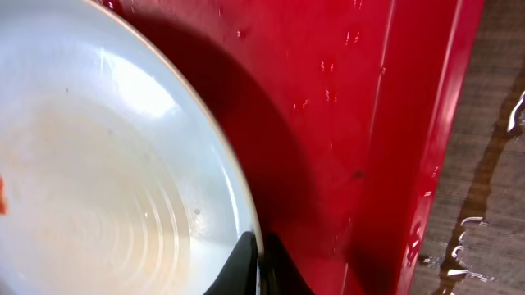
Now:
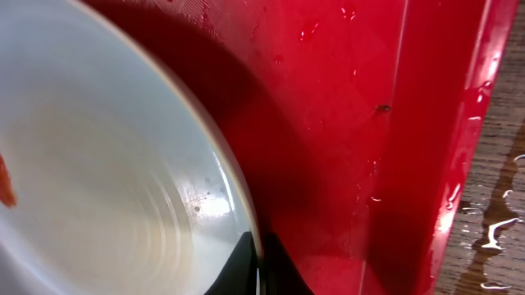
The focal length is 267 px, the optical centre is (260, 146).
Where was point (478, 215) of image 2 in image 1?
[436, 267]
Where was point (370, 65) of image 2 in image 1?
[348, 137]
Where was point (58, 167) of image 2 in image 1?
[55, 202]
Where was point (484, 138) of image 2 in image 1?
[439, 203]
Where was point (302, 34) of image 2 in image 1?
[292, 106]
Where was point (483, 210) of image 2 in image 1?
[440, 263]
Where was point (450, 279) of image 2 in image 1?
out of view
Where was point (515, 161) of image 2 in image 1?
[463, 224]
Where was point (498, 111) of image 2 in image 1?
[449, 182]
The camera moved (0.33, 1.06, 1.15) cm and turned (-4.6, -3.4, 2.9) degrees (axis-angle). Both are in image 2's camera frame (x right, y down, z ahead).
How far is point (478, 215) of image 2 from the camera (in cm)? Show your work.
Same point in image 1: (436, 267)
Lens distortion: small
With the camera's turn undone = (436, 267) rotated by (4.6, 3.4, -2.9) degrees = (459, 237)
Parallax in y = 237 - 215 = 22 px
Pixels from centre = 237 - 146 = 91 px
Depth = (focal length * move down - pixels from centre * move ahead) / parallax = (267 * 1.06 - 91 * 1.15) / 22 = (283.02 - 104.65) / 22 = 178.37 / 22 = 8.1 cm
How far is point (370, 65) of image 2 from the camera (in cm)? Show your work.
Same point in image 1: (348, 137)
Lens distortion: small
With the camera's turn undone = (348, 137) rotated by (4.6, 3.4, -2.9) degrees = (365, 110)
Parallax in y = 110 - 65 = 45 px
Pixels from centre = 110 - 146 = -36 px
Depth = (focal length * move down - pixels from centre * move ahead) / parallax = (267 * 1.06 - (-36) * 1.15) / 45 = (283.02 - (-41.4)) / 45 = 324.42 / 45 = 7.2 cm
